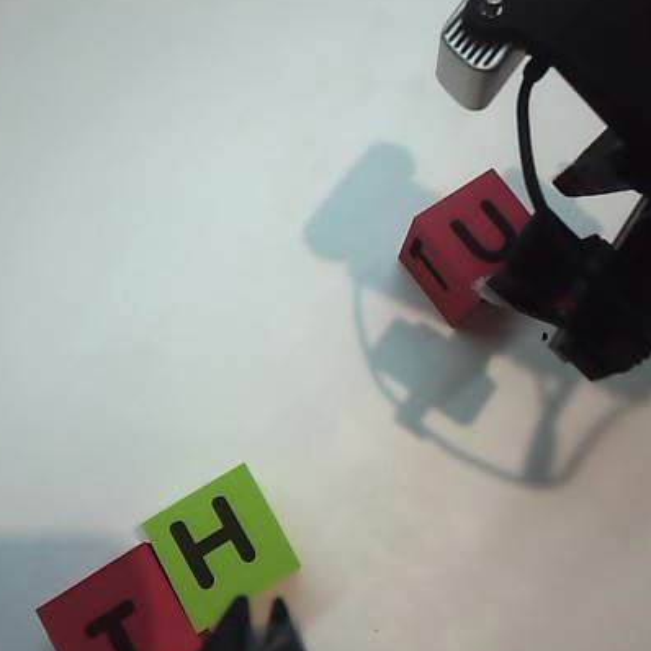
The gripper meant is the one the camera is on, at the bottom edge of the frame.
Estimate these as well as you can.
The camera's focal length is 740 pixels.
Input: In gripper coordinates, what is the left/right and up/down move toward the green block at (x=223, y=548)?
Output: left by 38 mm, down by 156 mm
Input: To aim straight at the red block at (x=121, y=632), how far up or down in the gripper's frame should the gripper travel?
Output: down by 177 mm
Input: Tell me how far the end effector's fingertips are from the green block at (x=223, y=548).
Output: 232 mm
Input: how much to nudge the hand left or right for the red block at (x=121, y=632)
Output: left by 77 mm
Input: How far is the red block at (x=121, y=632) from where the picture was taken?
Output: 305 mm
